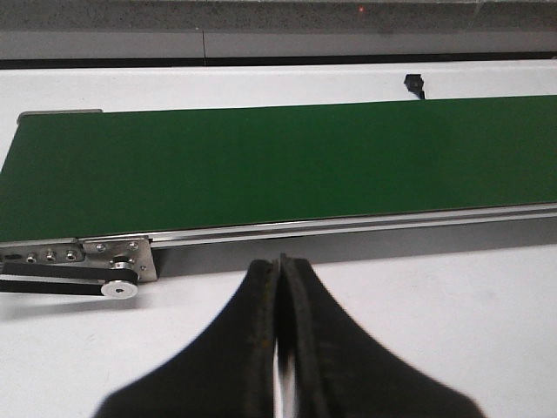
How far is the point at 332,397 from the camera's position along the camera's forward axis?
60 millimetres

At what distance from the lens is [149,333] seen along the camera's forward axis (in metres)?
0.356

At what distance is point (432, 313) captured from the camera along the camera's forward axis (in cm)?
38.3

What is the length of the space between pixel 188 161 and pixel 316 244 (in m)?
0.148

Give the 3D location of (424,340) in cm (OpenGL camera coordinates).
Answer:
(12.4, -12.8, -36.6)

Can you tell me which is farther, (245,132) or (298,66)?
(298,66)

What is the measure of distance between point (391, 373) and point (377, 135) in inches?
14.91

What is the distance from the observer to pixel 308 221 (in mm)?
354

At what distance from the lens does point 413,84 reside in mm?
597

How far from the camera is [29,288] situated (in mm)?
332

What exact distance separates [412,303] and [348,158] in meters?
0.144

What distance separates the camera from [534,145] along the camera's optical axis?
0.429 metres

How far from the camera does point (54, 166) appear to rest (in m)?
0.377

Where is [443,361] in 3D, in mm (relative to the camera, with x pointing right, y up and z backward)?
(136, -142, -356)

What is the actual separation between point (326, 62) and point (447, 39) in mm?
179

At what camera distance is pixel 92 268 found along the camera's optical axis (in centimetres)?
33.5

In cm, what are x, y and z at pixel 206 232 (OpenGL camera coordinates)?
(-5.9, -3.5, -34.6)

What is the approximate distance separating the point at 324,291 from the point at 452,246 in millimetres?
372

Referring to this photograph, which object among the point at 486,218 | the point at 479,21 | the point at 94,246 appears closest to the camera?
the point at 94,246

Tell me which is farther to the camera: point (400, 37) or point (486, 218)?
point (400, 37)

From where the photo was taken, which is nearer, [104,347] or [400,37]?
[104,347]

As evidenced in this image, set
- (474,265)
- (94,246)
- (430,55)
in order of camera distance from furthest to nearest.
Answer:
(430,55)
(474,265)
(94,246)

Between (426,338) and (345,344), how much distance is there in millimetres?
329
